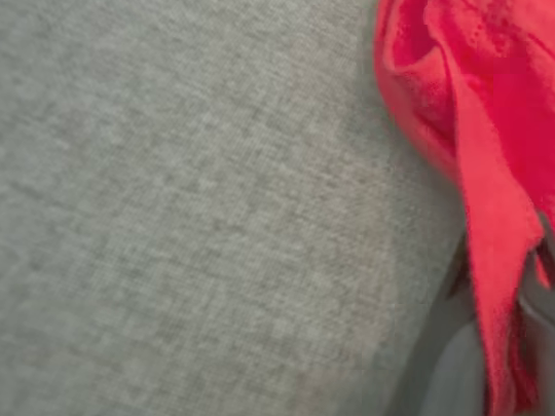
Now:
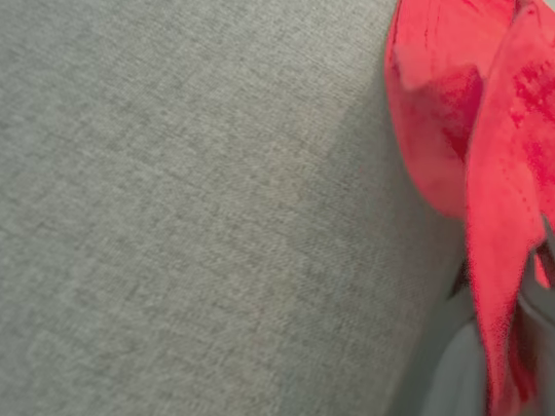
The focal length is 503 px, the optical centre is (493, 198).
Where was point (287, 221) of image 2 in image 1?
[230, 250]
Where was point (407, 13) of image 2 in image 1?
out of view
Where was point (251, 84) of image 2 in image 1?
[172, 19]
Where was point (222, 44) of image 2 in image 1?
out of view
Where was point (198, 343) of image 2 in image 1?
out of view
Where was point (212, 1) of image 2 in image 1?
out of view
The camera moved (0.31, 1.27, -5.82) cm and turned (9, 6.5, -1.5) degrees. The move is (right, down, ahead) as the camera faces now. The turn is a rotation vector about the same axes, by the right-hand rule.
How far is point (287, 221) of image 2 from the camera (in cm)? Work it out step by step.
Match in image 1: (230, 250)
Lens distortion: small
Corrected for the turn = (230, 250) rotated by (-9, -6.5, 1.5) degrees = (140, 330)
Parallax in x = 140 - 287 = -147 px
Pixels from centre = 140 - 493 = -353 px
Depth = (focal length * move right - pixels from centre * move ahead) / parallax = (503 * 0.31 - (-353) * (-5.82)) / (-147) = (155.93 - 2054.46) / (-147) = -1898.53 / (-147) = 12.9 cm
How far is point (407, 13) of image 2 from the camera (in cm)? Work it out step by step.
Match in image 1: out of view, so can't triangulate
Estimated depth ~ 19.8 cm
